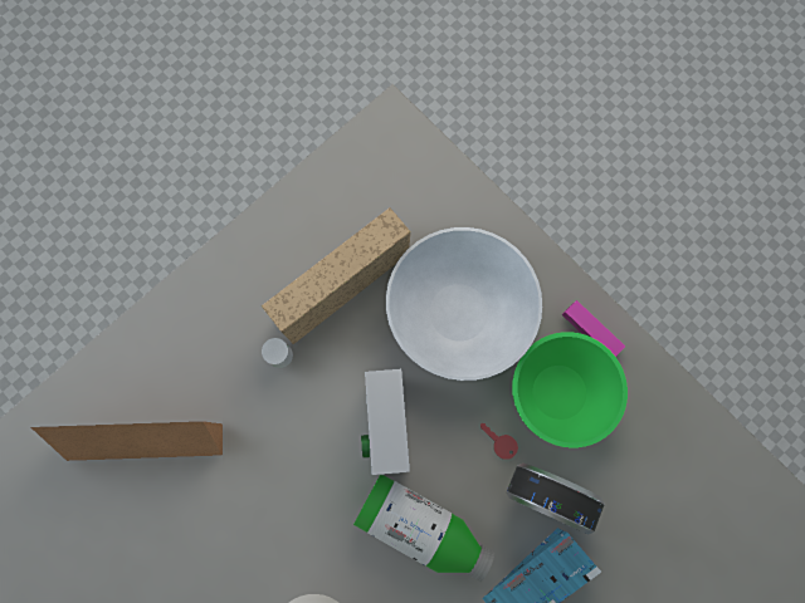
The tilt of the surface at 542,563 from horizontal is 21°.
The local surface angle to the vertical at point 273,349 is 90°.
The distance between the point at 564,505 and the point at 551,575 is 9 cm.
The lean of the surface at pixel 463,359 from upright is 44°.
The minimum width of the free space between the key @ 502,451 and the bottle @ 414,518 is 7 cm.
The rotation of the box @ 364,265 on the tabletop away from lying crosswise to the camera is 39°.
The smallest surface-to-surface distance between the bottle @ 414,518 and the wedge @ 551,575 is 2 cm.
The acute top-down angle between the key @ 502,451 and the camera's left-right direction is 35°.
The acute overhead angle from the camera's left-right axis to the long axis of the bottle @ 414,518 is 29°.
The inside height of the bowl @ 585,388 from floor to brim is 4 cm.
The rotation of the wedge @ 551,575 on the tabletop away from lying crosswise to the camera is 41°.
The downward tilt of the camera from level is 78°.
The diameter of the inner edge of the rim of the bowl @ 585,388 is 10 cm.
